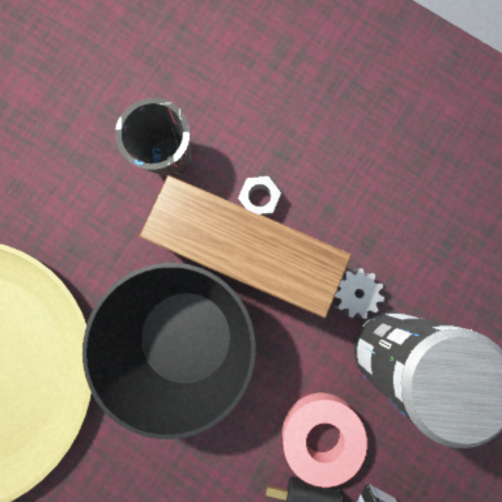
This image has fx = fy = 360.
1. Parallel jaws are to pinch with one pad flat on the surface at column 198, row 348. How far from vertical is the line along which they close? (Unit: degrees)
about 0 deg
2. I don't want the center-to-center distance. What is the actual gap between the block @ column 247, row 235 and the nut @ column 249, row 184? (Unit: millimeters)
about 5 millimetres
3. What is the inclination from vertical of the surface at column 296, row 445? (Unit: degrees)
about 90 deg
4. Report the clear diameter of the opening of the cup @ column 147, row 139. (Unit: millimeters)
about 49 millimetres
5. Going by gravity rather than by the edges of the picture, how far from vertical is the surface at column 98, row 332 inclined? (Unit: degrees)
about 13 deg
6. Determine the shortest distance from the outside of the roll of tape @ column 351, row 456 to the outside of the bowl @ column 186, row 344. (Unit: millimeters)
about 57 millimetres
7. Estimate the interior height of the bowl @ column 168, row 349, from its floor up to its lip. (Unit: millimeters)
about 54 millimetres
